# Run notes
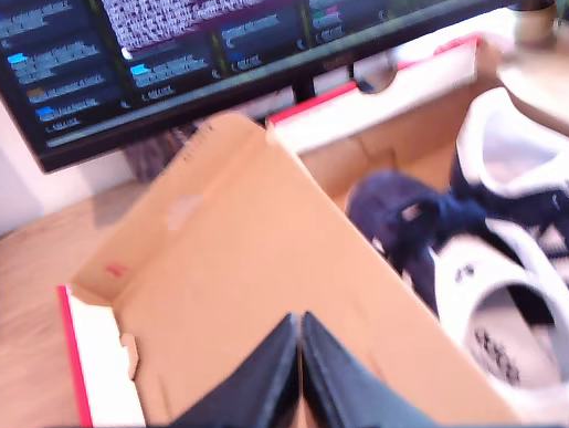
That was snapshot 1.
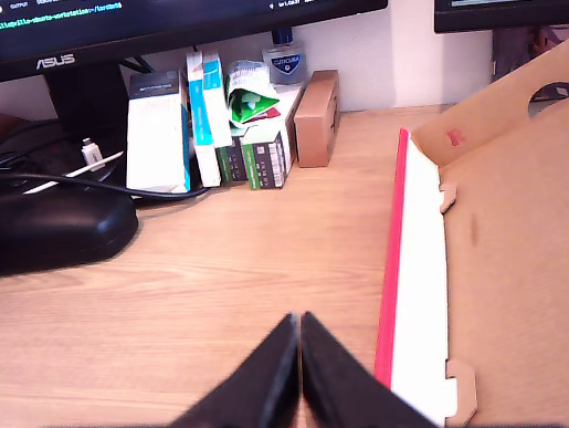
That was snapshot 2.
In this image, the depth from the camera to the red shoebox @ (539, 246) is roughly 277mm.
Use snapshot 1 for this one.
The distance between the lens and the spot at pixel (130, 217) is 424mm.
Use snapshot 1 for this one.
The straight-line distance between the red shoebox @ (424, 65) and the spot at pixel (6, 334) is 442mm.
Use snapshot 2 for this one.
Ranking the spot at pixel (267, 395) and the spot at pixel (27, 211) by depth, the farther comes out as the spot at pixel (27, 211).
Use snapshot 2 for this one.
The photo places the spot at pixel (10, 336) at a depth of 352mm.
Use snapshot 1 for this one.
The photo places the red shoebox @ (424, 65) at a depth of 439mm.
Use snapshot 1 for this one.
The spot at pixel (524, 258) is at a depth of 303mm.
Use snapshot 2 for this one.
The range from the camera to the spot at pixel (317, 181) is 480mm.
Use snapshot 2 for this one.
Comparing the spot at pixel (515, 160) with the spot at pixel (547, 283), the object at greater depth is the spot at pixel (515, 160).
